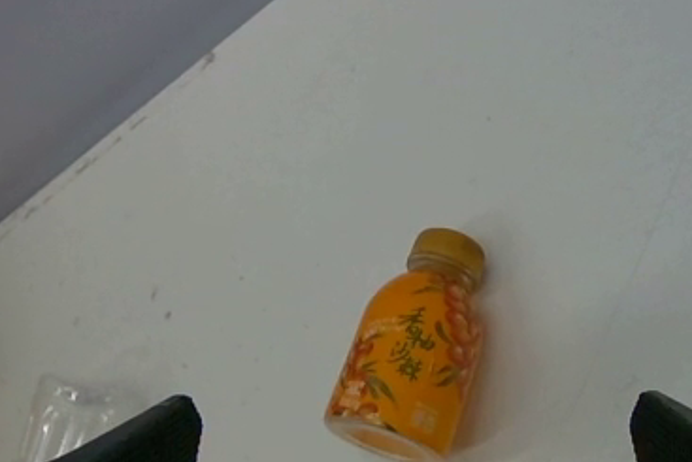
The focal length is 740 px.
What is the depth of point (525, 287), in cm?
40.2
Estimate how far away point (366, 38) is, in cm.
51.9
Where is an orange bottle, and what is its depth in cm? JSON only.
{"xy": [404, 381], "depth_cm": 34.4}
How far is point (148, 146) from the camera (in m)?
0.615
